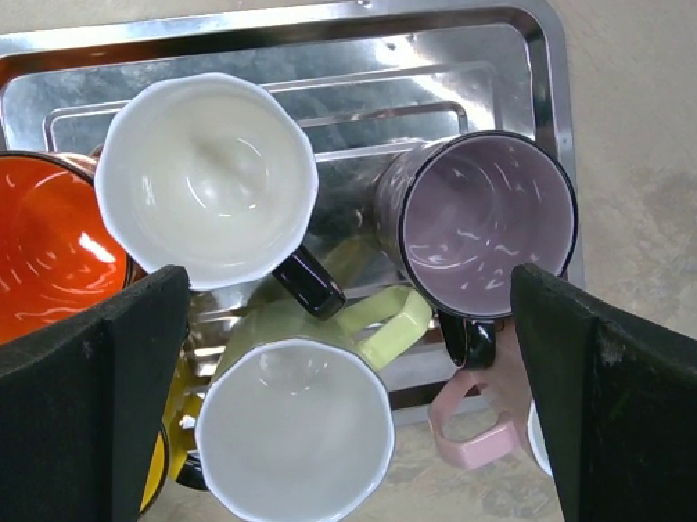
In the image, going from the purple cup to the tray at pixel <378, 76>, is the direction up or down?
up
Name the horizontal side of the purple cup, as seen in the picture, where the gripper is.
left
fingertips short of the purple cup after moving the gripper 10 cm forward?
Yep.
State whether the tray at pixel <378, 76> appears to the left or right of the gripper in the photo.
right
